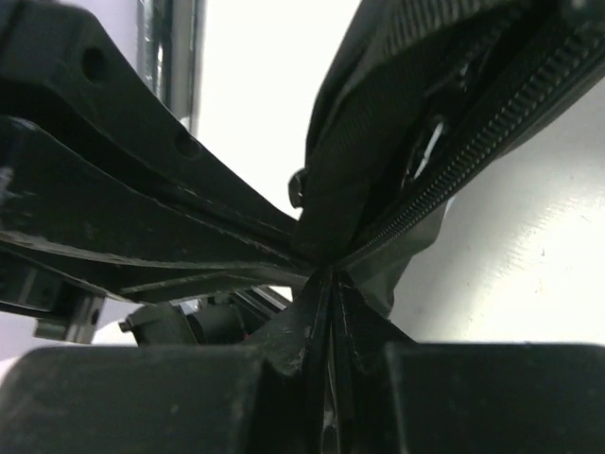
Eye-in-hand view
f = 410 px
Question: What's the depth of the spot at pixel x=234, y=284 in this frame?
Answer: Roughly 15.9 cm

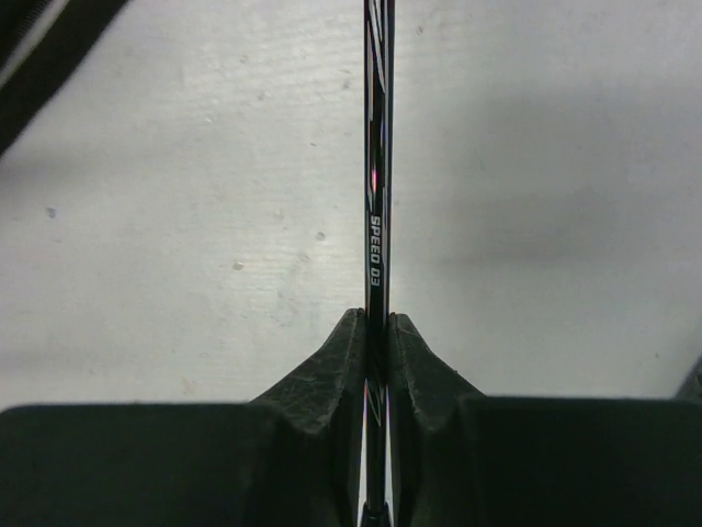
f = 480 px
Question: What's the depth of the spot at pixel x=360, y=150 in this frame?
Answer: Roughly 20.2 cm

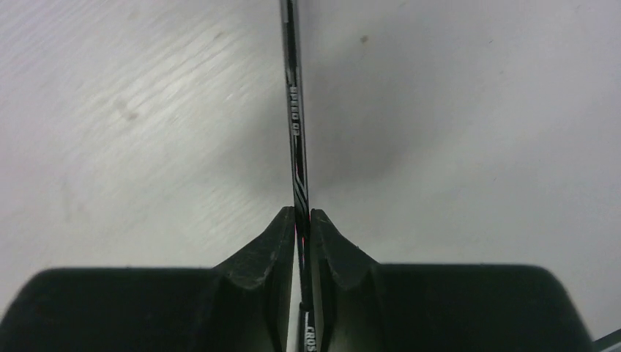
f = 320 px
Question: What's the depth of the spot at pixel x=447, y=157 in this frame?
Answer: Roughly 16.8 cm

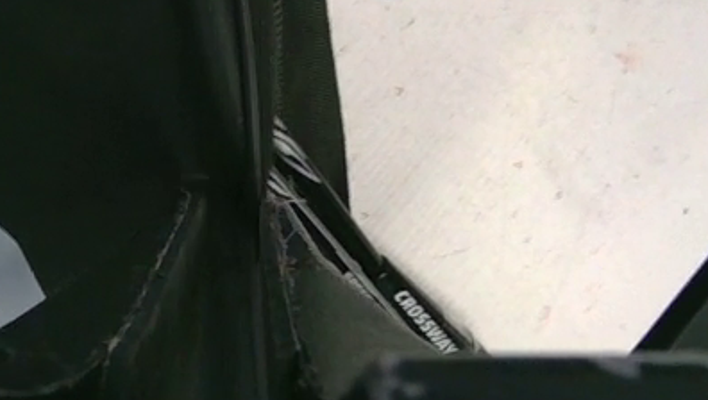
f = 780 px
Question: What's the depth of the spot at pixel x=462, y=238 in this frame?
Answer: Roughly 27.0 cm

